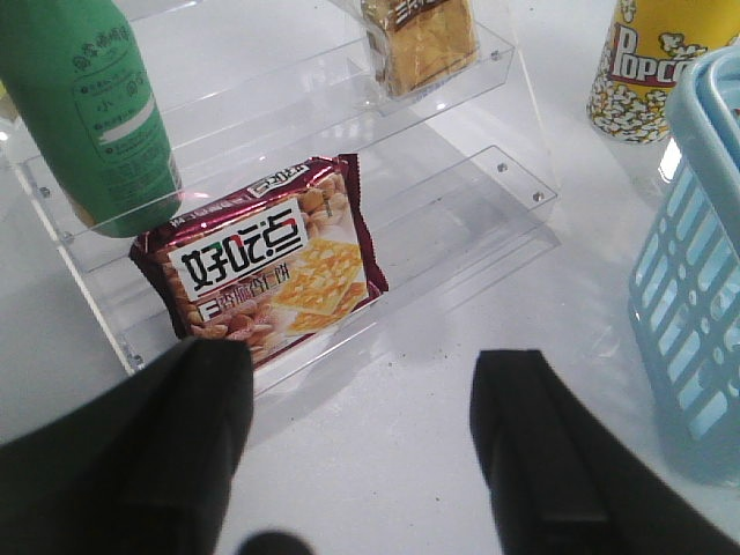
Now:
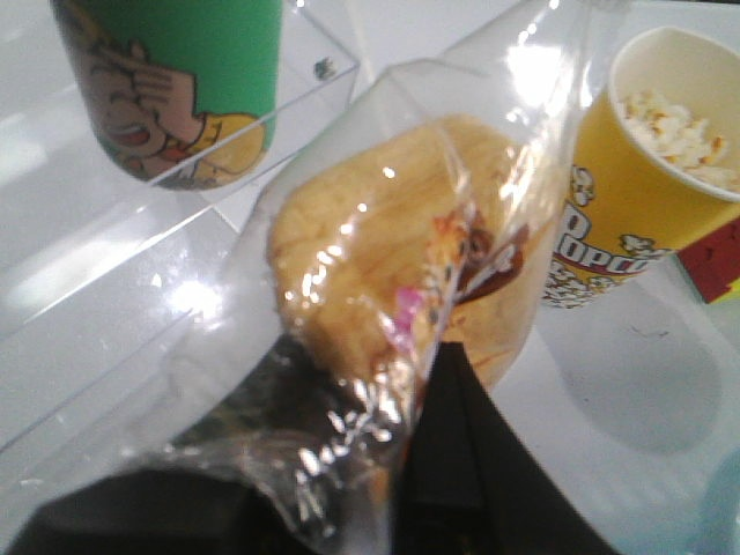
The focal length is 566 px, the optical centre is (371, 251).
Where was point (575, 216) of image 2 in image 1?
[627, 34]
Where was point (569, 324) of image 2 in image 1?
[639, 153]
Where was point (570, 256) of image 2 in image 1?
[629, 74]
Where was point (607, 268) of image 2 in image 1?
[657, 78]
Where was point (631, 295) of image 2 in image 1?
hidden
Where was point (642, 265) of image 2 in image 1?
[682, 69]
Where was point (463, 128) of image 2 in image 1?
out of view
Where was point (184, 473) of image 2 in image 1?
on the gripper
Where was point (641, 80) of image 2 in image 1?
out of view
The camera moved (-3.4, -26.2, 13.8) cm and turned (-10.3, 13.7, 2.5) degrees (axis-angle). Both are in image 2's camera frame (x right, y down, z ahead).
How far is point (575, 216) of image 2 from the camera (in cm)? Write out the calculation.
In image 1: (627, 34)
Lens distortion: small
With the camera's turn undone = (627, 34) rotated by (10.3, -13.7, -2.5) degrees = (480, -79)
Shift in y = -79 − 216 = -295 px
Pixels from centre = -79 − 251 = -330 px
Depth = (focal length × move down − pixels from centre × move ahead) / shift = (566 × (-26.2) − (-330) × 13.8) / (-295) = (-14829.2 − (-4554)) / (-295) = -10275.2 / (-295) = 34.8 cm
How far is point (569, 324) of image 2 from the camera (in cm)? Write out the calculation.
In image 1: (639, 153)
Lens distortion: small
With the camera's turn undone = (639, 153) rotated by (10.3, -13.7, -2.5) degrees = (490, 47)
Shift in y = 47 − 324 = -277 px
Pixels from centre = 47 − 251 = -204 px
Depth = (focal length × move down − pixels from centre × move ahead) / shift = (566 × (-26.2) − (-204) × 13.8) / (-277) = (-14829.2 − (-2815.2)) / (-277) = -12014 / (-277) = 43.4 cm
